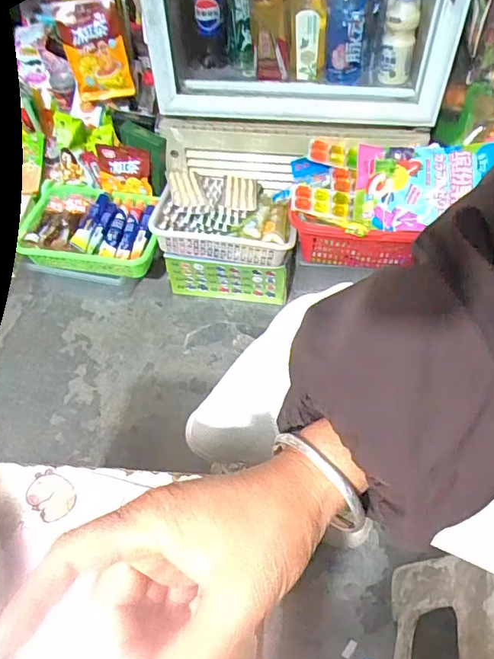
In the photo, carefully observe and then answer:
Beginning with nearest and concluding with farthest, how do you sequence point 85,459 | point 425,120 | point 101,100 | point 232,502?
point 232,502 → point 85,459 → point 425,120 → point 101,100

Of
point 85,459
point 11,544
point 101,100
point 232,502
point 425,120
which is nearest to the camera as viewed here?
point 232,502

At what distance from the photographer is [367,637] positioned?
2.085 ft

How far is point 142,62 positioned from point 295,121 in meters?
0.318

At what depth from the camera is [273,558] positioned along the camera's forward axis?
0.201 m

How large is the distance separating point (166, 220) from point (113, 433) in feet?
1.303

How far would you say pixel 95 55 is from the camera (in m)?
0.926

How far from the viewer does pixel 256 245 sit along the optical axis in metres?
0.891

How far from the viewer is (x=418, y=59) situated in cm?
91.7

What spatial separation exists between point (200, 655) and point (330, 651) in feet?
1.816

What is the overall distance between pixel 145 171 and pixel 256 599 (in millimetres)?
903

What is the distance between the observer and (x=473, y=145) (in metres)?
0.821

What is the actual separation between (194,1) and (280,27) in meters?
0.157

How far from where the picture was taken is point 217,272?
3.104 feet

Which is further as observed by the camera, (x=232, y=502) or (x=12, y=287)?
(x=12, y=287)

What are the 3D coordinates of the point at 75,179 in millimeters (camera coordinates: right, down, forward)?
(-350, -305, 1010)

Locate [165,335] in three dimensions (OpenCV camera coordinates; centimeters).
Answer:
(-16.1, 1.2, 95.8)

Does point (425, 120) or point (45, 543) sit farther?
point (425, 120)

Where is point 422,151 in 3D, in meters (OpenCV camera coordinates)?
(0.307, -0.310, 0.852)

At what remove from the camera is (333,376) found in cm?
23.0

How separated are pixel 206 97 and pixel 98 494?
77.7cm

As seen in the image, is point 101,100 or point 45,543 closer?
point 45,543

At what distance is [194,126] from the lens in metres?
0.930
